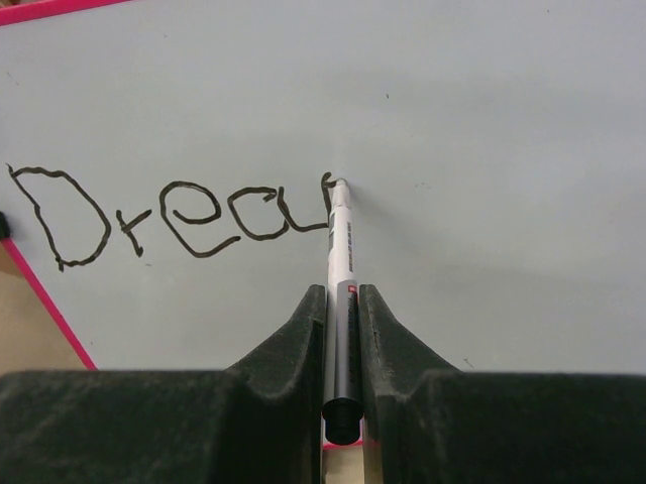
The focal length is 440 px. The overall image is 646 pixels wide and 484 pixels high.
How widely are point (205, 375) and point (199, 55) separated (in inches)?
7.00

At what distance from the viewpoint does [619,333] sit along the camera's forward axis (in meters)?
0.250

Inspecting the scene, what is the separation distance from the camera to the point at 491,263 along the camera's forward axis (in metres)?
0.229

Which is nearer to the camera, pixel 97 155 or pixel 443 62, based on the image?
pixel 443 62

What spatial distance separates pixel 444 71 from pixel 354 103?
0.040m

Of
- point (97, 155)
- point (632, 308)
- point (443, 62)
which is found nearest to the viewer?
point (443, 62)

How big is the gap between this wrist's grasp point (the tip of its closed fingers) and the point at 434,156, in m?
0.089

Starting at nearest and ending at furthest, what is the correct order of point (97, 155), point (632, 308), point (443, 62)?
point (443, 62), point (97, 155), point (632, 308)

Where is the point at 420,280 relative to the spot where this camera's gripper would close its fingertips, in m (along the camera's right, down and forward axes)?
(0.046, 0.003, 0.088)

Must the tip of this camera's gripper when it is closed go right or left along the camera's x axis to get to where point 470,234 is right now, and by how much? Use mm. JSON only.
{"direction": "right", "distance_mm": 69}

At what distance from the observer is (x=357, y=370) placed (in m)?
0.105

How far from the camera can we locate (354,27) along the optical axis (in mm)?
175

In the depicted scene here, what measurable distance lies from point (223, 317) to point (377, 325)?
0.562 feet

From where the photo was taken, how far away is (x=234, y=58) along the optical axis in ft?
0.605

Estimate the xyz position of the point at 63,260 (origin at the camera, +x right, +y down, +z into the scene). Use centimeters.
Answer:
(-14.0, 1.0, 24.3)

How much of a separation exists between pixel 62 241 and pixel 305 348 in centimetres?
20.0

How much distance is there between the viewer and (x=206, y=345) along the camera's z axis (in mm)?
270

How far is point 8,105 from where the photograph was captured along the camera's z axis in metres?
0.200

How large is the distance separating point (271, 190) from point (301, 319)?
117 millimetres

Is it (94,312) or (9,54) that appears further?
(94,312)

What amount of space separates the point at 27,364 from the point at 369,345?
435 millimetres

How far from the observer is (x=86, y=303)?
0.259 meters

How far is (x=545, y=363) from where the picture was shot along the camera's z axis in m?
0.264

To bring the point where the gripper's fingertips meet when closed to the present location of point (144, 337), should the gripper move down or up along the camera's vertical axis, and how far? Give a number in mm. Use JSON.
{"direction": "down", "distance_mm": 40}

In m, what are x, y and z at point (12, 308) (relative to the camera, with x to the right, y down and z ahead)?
(-0.301, 0.064, 0.438)

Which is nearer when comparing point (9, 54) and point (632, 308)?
point (9, 54)

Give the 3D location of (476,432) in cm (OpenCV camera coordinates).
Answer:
(1.2, 1.4, 3.2)
